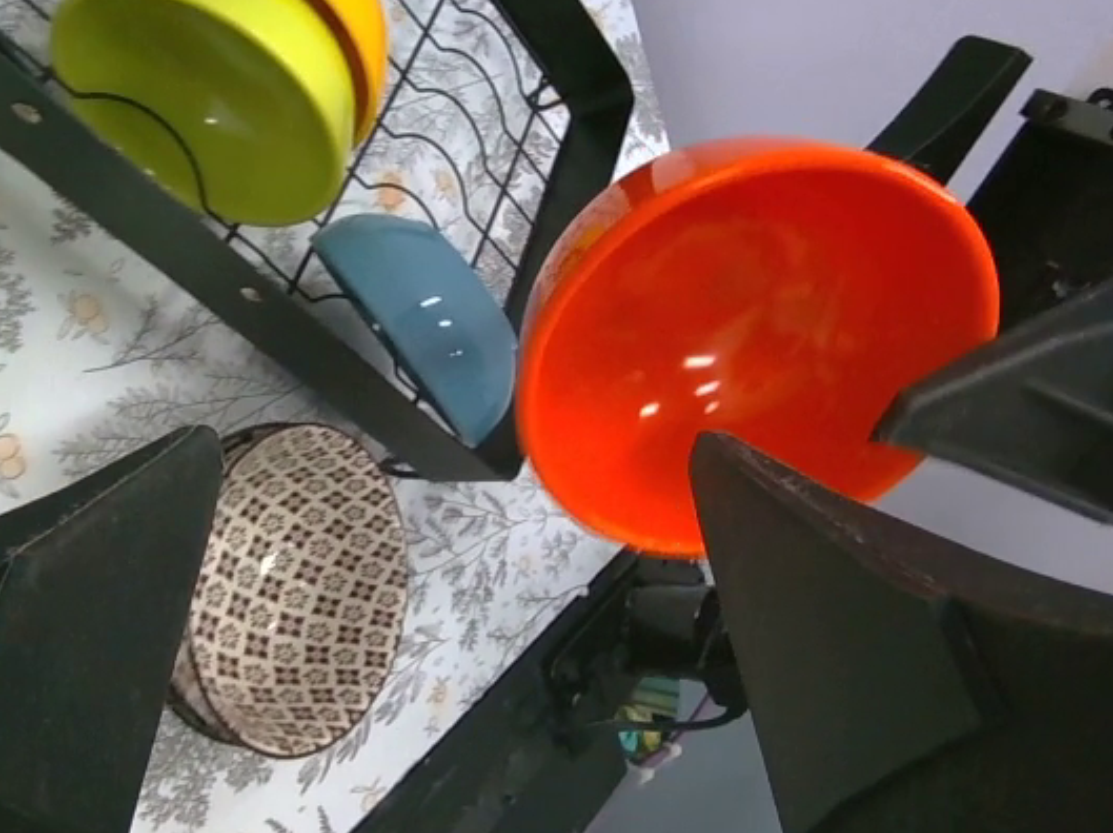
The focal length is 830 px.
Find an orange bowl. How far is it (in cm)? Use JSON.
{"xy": [752, 289], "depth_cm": 21.4}
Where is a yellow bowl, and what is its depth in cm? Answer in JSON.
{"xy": [190, 36], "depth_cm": 30.6}
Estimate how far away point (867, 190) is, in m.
0.174
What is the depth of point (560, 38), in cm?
52.1
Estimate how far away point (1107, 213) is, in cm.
22.5
